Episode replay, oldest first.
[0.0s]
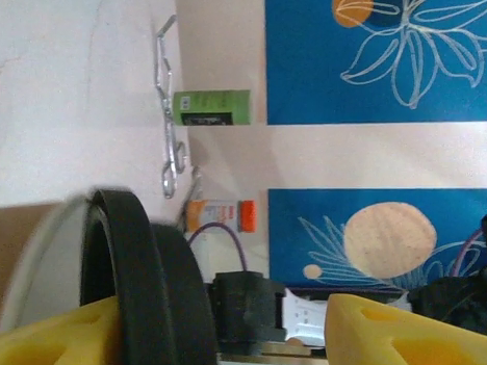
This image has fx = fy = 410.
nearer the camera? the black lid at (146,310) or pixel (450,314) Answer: the black lid at (146,310)
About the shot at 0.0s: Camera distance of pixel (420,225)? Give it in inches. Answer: roughly 30.8 inches
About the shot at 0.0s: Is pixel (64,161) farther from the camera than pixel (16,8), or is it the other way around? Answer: pixel (64,161)
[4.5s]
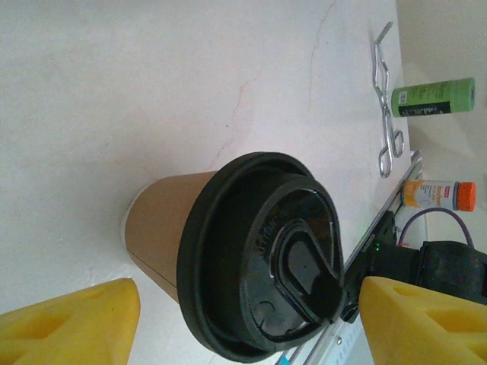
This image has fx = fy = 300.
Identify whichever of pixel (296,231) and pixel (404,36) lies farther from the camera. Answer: pixel (404,36)
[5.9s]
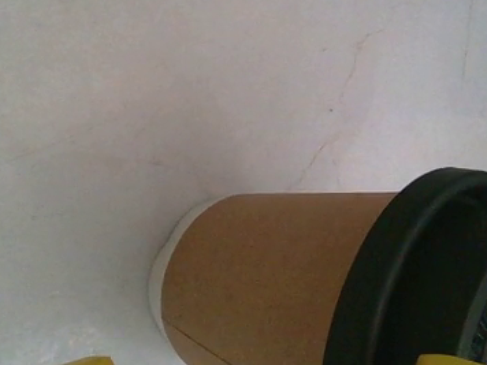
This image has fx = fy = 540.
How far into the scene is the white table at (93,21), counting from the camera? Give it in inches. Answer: roughly 6.4 inches
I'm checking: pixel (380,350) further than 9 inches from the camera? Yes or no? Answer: no
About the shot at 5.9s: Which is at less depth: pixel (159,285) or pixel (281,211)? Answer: pixel (281,211)
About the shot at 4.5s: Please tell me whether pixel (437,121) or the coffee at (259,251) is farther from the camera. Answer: pixel (437,121)
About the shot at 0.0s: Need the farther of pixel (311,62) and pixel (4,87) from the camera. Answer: pixel (311,62)
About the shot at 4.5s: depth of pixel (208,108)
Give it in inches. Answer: roughly 8.8 inches
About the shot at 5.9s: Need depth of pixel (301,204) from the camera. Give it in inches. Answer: roughly 6.0 inches
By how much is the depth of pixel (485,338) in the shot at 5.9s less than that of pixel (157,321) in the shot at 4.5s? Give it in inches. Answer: 3.8 inches
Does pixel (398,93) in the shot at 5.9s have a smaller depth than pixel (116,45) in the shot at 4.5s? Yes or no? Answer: no
